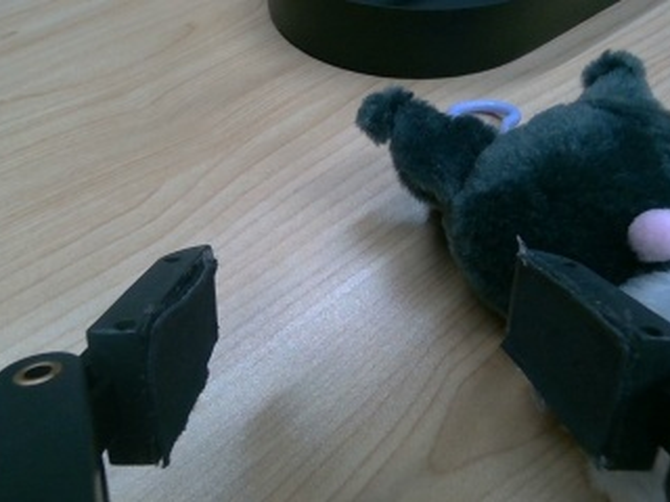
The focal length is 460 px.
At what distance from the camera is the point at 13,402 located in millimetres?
58

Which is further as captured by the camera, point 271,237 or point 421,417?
point 271,237

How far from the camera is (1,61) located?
21.4cm

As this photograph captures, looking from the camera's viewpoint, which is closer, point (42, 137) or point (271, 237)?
point (271, 237)

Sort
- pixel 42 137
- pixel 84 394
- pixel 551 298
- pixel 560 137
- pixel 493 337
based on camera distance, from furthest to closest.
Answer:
pixel 42 137 > pixel 493 337 > pixel 560 137 > pixel 551 298 > pixel 84 394

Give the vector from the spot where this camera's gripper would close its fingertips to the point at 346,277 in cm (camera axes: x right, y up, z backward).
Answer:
(-0.2, -0.1, -2.9)

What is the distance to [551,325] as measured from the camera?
0.265 feet

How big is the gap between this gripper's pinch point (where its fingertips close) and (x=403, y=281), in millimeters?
32

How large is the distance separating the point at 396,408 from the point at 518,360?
3.9 cm

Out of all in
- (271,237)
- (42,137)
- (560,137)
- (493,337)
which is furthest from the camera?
(42,137)

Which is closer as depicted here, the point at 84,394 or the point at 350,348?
the point at 84,394

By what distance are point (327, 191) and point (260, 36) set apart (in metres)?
0.107

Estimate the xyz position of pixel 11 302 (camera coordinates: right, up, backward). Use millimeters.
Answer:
(-102, -16, -139)

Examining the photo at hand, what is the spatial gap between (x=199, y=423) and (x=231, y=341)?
24 millimetres

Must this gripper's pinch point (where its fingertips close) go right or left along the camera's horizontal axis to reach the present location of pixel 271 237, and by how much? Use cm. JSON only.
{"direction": "left", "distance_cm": 2.7}

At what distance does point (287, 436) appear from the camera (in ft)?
0.380

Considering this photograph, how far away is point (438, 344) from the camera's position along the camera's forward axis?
130mm

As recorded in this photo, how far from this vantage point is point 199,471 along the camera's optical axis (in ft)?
0.364

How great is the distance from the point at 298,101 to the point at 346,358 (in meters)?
0.115

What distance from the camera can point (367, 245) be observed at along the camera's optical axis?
0.490ft

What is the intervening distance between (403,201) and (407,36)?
0.074 m

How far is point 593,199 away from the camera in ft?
0.330

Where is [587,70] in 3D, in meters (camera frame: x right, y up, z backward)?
(0.084, 0.061, -0.154)

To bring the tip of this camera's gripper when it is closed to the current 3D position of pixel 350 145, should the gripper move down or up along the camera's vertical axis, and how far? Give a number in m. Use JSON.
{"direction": "up", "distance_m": 0.048}

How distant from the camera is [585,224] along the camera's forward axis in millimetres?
101

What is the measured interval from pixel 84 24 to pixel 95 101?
0.070 m

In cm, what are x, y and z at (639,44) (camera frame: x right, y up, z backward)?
(13.8, 9.4, -20.9)
